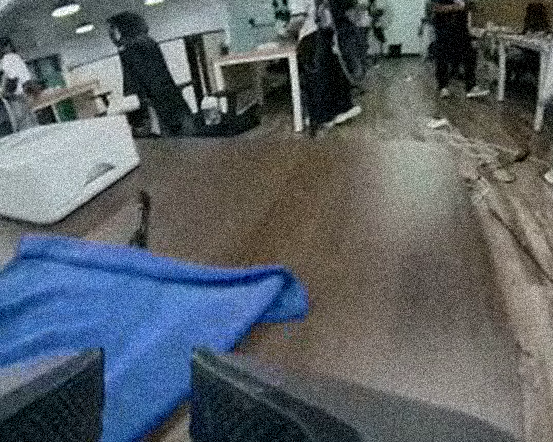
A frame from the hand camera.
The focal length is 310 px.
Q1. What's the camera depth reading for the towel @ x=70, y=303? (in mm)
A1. 198 millimetres.

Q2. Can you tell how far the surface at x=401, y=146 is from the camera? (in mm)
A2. 436 millimetres.

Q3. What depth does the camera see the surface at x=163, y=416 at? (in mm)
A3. 137 millimetres.

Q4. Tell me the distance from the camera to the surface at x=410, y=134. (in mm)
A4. 2592 millimetres.

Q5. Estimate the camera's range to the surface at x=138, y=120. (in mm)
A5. 2476 millimetres.

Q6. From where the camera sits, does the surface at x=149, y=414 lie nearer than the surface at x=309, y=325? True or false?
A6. True.

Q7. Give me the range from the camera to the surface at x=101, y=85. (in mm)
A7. 2682 millimetres.

